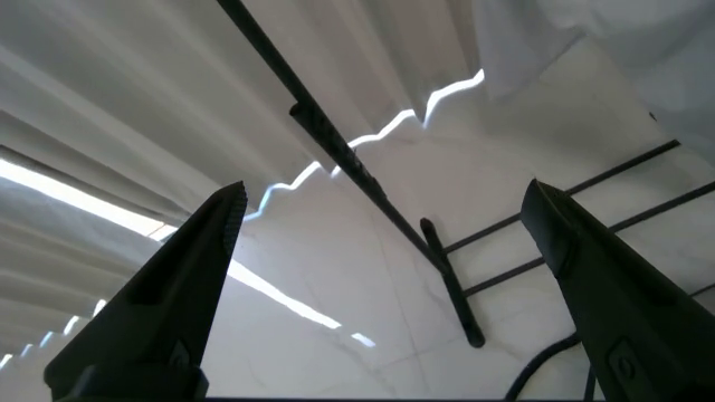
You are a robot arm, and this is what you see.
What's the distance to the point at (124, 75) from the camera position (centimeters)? 106.6
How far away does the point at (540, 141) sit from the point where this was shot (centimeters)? 114.2
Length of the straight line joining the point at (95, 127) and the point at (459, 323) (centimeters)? 125.7
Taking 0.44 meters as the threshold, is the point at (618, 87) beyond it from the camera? yes
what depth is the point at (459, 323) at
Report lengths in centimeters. 99.1
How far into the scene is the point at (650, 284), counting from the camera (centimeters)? 13.3
